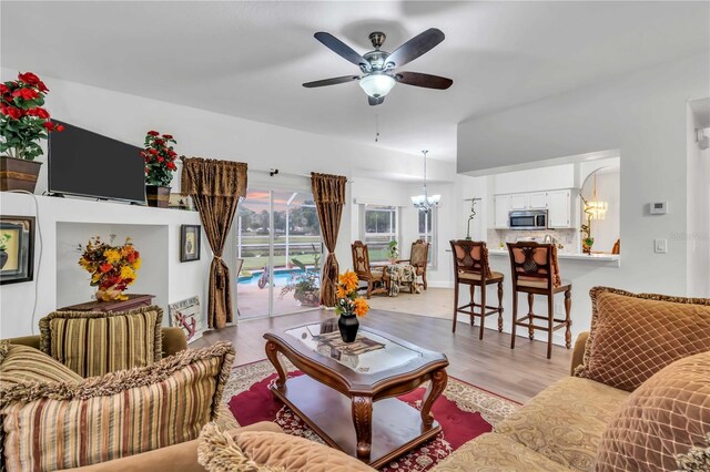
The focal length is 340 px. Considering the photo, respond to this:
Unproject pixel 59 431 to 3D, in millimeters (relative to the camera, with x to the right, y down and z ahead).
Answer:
(-618, 409, 705)

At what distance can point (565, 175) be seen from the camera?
20.4 ft

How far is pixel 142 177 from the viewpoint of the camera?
11.5 feet

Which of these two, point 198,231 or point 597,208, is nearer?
point 198,231

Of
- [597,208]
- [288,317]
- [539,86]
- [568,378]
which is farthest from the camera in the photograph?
[597,208]

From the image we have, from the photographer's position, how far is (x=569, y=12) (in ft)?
7.78

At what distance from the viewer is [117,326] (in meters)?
1.71

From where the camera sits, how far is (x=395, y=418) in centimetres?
227

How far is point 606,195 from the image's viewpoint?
675 cm

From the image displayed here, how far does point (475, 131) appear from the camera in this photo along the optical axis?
467 cm

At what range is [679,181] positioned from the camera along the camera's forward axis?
10.0 ft

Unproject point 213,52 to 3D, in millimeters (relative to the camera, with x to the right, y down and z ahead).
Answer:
(-1239, -1609, 2957)

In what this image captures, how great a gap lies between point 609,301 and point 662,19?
87.0 inches

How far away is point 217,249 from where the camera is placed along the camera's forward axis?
4.52 metres

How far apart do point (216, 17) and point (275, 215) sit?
3102 mm

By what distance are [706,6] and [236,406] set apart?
437cm

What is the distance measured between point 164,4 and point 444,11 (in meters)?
1.94

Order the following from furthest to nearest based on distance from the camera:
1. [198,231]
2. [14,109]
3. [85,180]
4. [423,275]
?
[423,275] → [198,231] → [85,180] → [14,109]

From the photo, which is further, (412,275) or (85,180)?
(412,275)

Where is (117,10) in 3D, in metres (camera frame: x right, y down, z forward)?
(-1.68, -1.59, 2.38)

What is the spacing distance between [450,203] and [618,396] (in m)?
6.69

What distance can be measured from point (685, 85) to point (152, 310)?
15.1 feet
